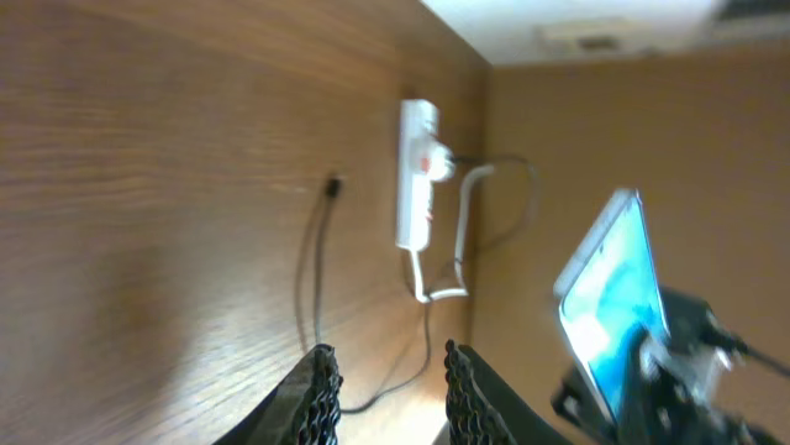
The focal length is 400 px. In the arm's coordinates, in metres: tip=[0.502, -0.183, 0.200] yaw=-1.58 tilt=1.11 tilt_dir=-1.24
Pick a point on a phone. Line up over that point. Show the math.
Phone: at (607, 283)
Where the gripper would land: (10, 258)
Gap right in the image ≈ 0.125 m
Gap up in the image ≈ -0.007 m
Image right, in the arm's axes = (cos(yaw), sin(yaw)) = (cos(-1.58), sin(-1.58)) = (-0.009, -1.000)
Image up, in the arm's axes = (-sin(yaw), cos(yaw)) = (1.000, -0.009)
Move = gap right * image right + gap up * image up = 0.125 * (-0.009, -1.000) + (-0.007) * (1.000, -0.009) = (-0.008, -0.125) m
Target = tip + move = (0.502, -0.183) + (-0.008, -0.125) = (0.494, -0.308) m
Length of the move = sqrt((-0.008)^2 + (-0.125)^2) = 0.125 m
Lined up to begin with (within 0.02 m)? 0.125 >= 0.02, so no
